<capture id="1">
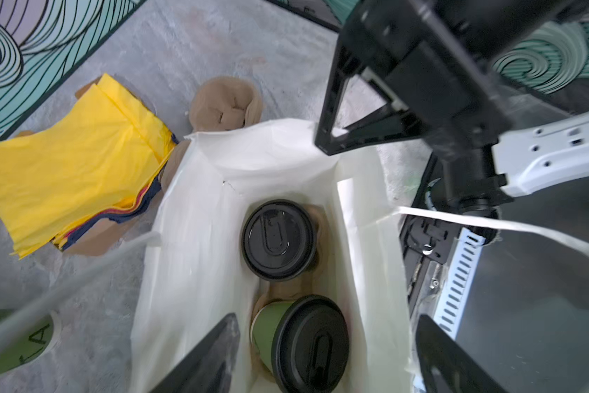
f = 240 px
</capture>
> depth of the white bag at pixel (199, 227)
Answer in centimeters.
17.6 centimeters.
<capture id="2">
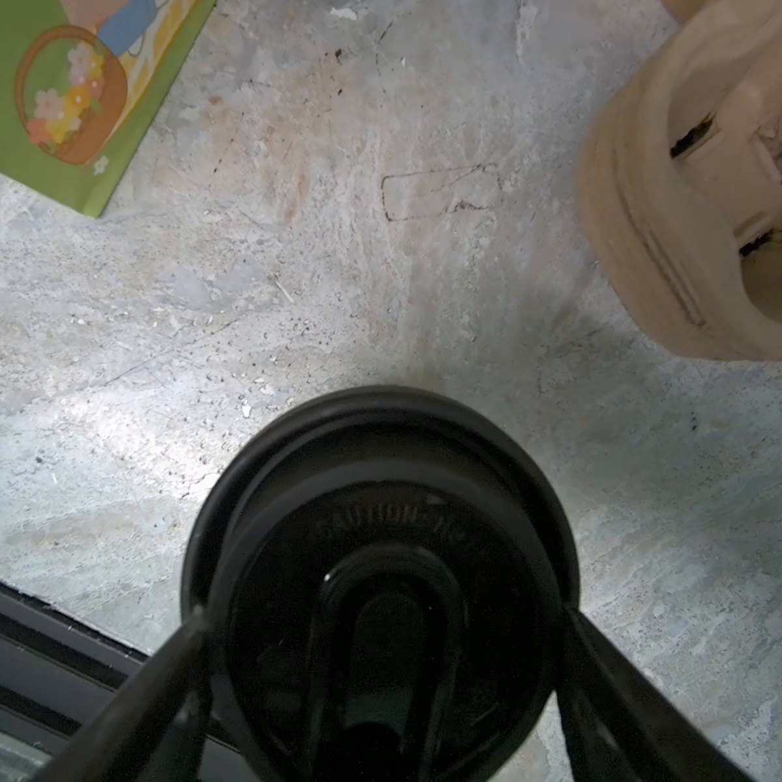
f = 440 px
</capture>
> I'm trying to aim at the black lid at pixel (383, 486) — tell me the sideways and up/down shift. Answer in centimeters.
Right by 0.1 centimeters / up by 3.4 centimeters.
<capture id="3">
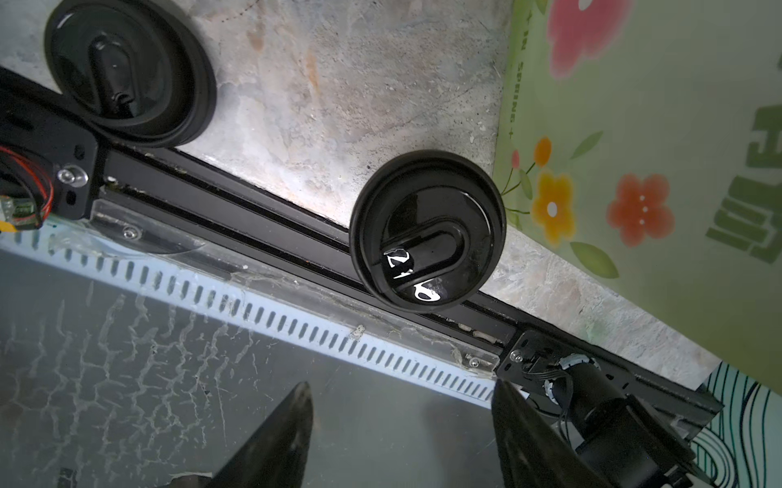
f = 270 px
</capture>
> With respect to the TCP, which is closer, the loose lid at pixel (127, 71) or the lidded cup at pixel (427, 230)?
The lidded cup.
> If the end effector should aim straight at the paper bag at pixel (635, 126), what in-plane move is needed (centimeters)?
Right by 9.8 centimeters / up by 7.6 centimeters.
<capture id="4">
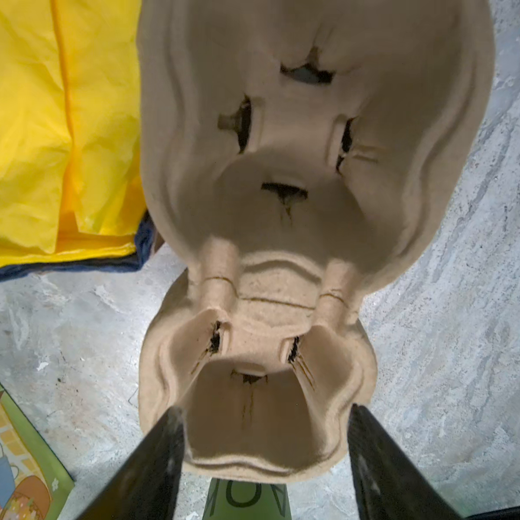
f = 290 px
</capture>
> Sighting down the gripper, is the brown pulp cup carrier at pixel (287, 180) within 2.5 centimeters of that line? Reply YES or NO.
NO.
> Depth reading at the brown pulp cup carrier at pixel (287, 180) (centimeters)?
13.3 centimeters.
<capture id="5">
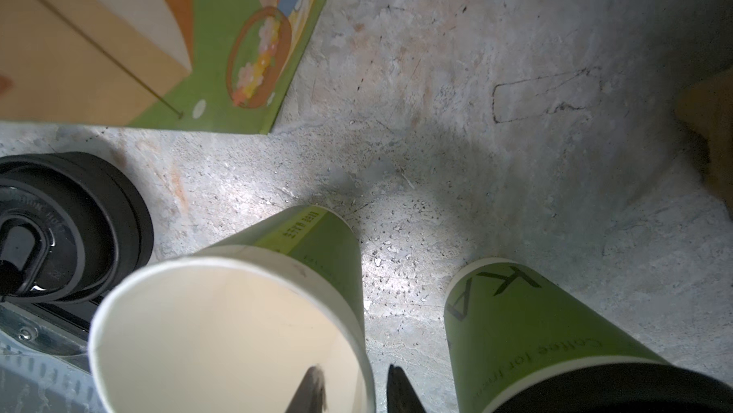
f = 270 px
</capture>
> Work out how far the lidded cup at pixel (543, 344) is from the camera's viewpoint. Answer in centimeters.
9.4 centimeters.
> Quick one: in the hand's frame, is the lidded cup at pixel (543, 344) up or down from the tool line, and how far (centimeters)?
Up by 1.2 centimeters.
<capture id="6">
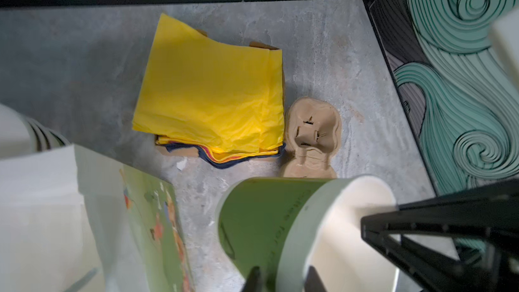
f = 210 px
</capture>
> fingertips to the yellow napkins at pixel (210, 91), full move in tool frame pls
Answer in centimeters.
Left by 12.4 centimeters / up by 0.8 centimeters / forward by 32.3 centimeters.
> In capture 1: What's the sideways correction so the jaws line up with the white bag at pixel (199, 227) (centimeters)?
Left by 9.5 centimeters.
